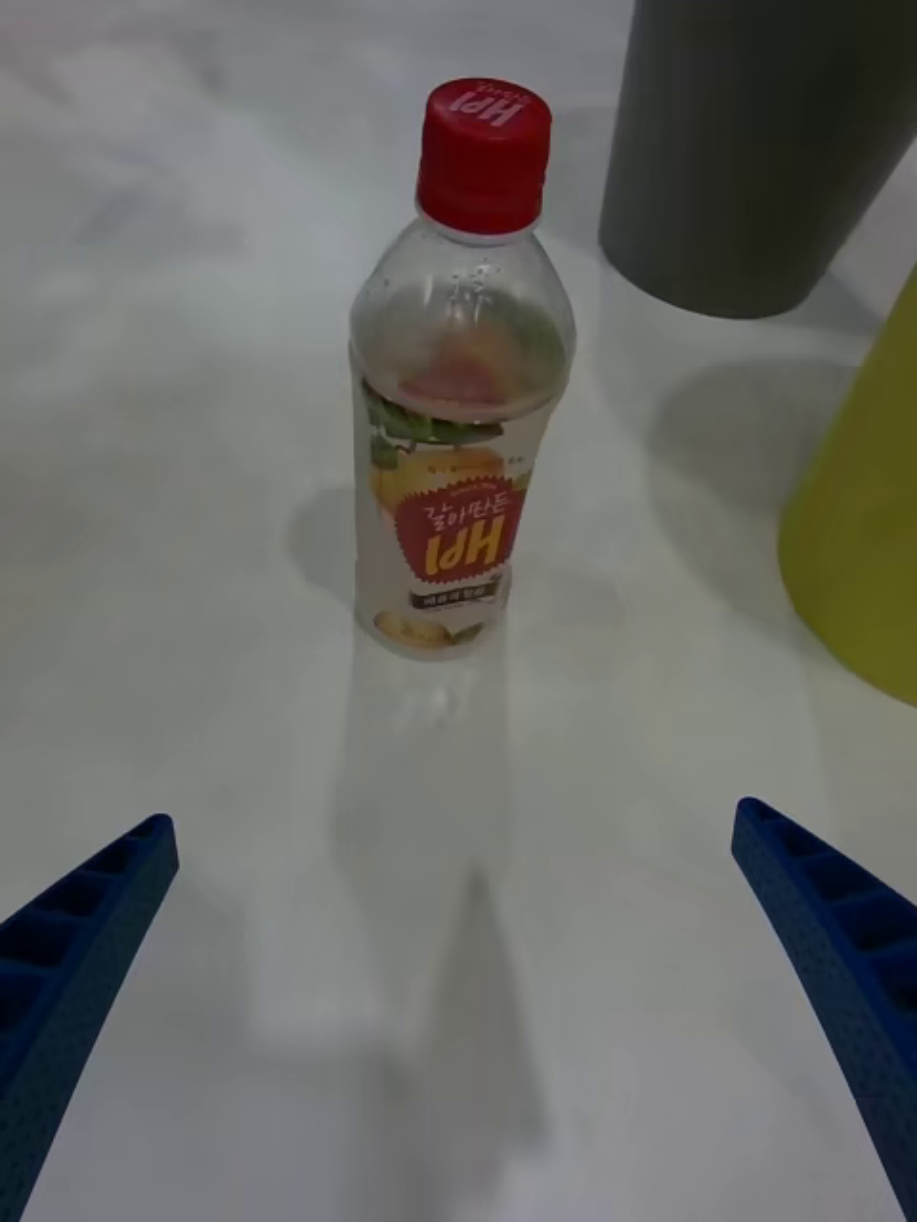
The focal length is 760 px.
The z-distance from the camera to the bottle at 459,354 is 19.9 centimeters.
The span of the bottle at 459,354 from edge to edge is 6.3 centimeters.
